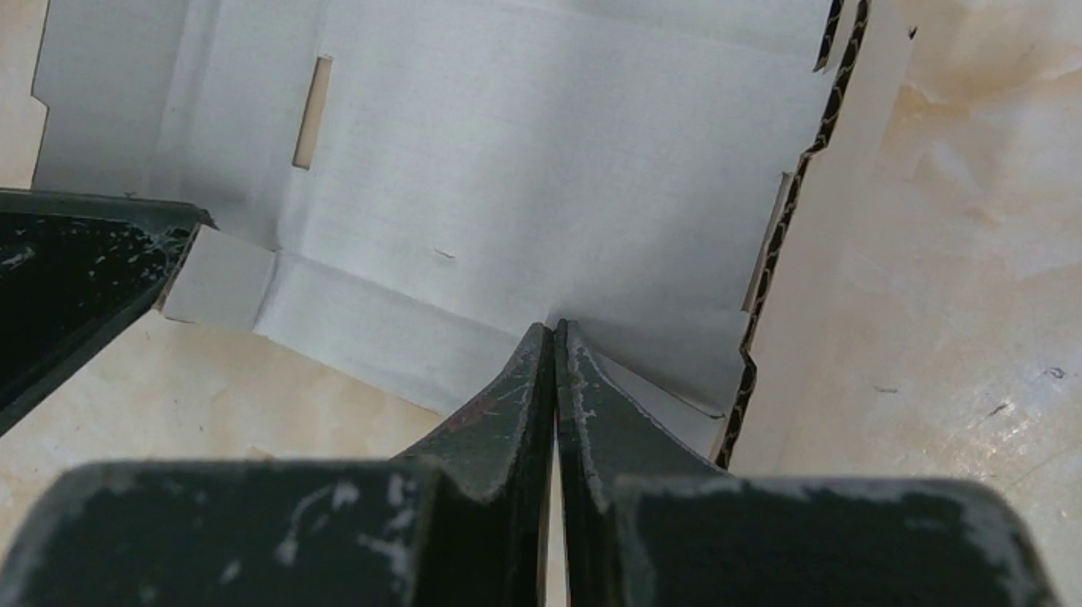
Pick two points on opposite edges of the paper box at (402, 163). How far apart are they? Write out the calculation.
Real size ~ 17.1 cm
Endpoints: (38, 163), (869, 163)
Size in the image = 869 - 38 = 831 px
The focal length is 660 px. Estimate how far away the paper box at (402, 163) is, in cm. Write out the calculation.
Distance = focal length * real size / size in the image = 660 * 17.1 / 831 = 13.6 cm
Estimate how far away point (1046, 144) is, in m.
0.112
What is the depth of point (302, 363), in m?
0.161
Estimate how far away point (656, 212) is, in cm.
12.9
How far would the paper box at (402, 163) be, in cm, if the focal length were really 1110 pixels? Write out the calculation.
Distance = focal length * real size / size in the image = 1110 * 17.1 / 831 = 22.8 cm
